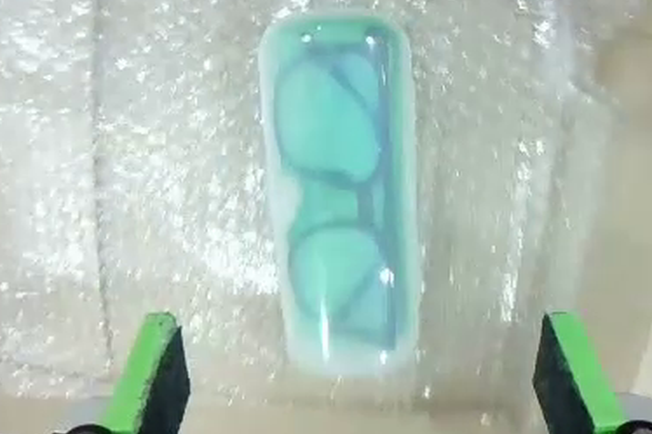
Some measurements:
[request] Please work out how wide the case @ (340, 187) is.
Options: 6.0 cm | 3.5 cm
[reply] 6.0 cm
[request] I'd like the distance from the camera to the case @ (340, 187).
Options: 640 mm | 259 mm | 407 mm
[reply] 259 mm
